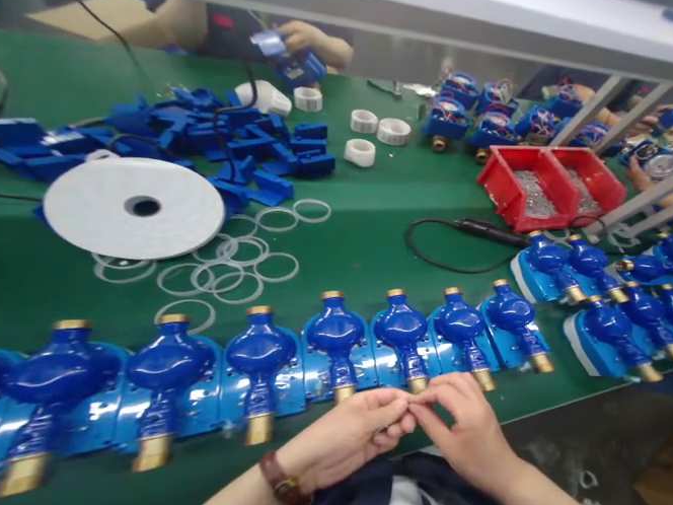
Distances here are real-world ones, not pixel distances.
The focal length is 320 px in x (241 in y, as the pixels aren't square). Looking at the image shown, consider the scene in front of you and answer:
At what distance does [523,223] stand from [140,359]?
68.0 cm

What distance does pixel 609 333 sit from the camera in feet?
1.456

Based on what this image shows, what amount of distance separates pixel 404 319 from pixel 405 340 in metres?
0.040

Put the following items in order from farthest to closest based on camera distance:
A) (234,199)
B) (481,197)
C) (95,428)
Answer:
(481,197) → (234,199) → (95,428)

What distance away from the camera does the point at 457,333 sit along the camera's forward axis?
440 mm

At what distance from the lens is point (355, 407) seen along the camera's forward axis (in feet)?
0.997

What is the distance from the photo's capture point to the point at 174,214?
58.1cm

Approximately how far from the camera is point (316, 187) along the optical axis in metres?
0.718

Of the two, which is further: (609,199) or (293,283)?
(609,199)

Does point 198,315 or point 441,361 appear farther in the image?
point 198,315

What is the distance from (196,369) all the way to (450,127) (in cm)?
82.2

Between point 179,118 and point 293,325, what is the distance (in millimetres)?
547

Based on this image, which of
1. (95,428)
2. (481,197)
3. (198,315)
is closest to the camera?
(95,428)

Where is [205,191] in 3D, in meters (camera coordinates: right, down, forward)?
(-0.189, -0.124, 0.582)

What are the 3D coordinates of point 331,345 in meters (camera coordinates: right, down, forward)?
(-0.003, 0.160, 0.432)

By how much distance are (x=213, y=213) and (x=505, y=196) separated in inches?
22.40

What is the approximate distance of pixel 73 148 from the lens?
0.657 m

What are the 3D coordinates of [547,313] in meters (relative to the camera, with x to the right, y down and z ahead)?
(0.416, 0.163, 0.556)

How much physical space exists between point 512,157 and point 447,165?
0.166 metres

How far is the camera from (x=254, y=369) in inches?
16.35

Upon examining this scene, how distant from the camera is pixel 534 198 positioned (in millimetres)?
679

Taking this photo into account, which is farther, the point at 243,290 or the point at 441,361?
the point at 243,290

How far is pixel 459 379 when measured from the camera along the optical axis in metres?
0.290
